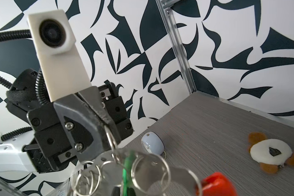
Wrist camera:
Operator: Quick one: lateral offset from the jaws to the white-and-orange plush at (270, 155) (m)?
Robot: right by 0.348m
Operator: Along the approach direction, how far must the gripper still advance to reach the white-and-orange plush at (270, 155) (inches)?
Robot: 7.6in
